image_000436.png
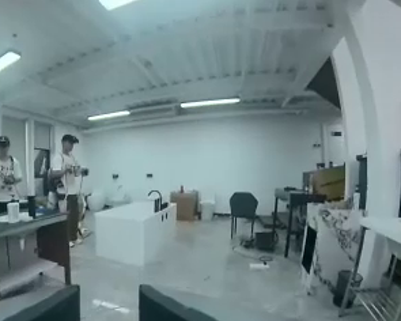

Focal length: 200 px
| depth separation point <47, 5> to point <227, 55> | 172cm |
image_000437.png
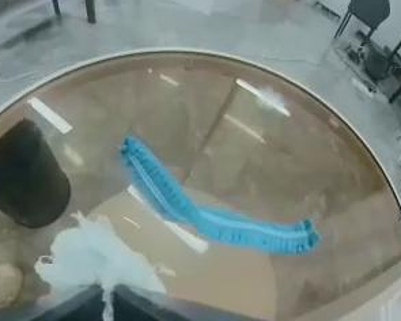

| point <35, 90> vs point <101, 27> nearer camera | point <35, 90> |
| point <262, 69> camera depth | 29cm |
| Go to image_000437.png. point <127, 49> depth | 99cm |
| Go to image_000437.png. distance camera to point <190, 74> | 28cm |
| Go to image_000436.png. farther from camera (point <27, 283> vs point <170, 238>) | point <170, 238> |
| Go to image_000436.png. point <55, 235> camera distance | 140cm |
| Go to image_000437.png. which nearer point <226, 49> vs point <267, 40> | point <226, 49> |
